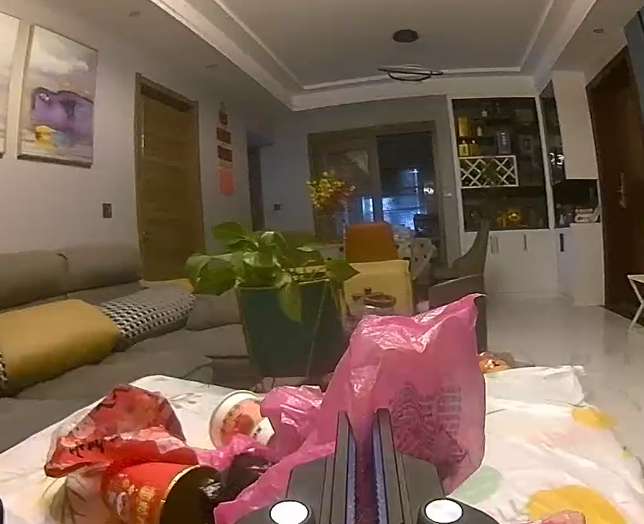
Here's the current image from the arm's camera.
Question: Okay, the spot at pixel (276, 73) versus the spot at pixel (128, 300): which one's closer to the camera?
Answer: spot at pixel (128, 300)

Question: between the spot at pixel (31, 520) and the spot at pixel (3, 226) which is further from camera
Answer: spot at pixel (3, 226)

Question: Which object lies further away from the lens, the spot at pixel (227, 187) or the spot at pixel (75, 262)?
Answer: spot at pixel (227, 187)

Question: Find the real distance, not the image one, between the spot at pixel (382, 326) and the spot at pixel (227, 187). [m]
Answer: 4.3

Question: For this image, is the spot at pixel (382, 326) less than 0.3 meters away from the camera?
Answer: yes

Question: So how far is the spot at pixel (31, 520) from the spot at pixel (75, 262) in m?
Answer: 2.0

